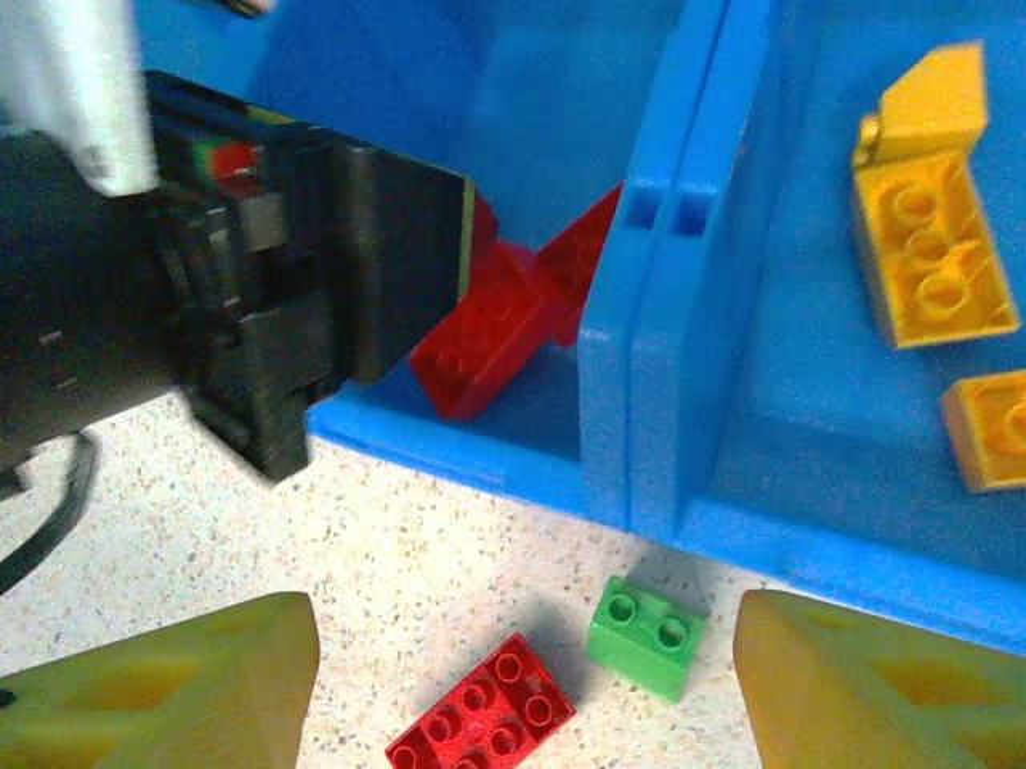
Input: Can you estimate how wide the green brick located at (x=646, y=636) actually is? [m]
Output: 0.032 m
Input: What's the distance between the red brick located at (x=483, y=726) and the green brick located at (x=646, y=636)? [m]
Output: 0.066 m
